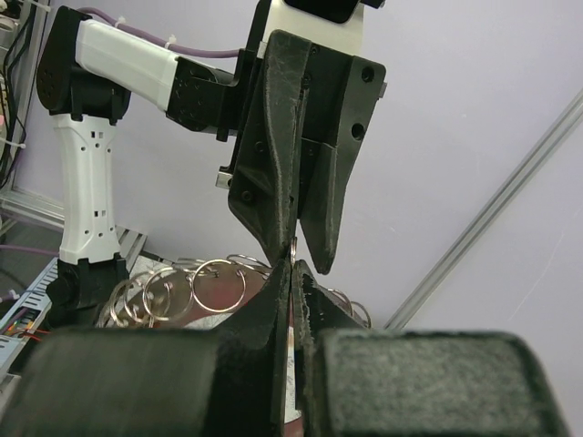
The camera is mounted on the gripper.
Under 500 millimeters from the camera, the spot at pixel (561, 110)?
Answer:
No.
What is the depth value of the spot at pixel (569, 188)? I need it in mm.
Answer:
734 millimeters.
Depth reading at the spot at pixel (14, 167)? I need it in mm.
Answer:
724 millimeters.
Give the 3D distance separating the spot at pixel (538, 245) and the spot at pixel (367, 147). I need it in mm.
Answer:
418 millimeters.
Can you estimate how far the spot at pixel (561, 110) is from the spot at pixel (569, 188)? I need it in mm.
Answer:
186 millimeters.
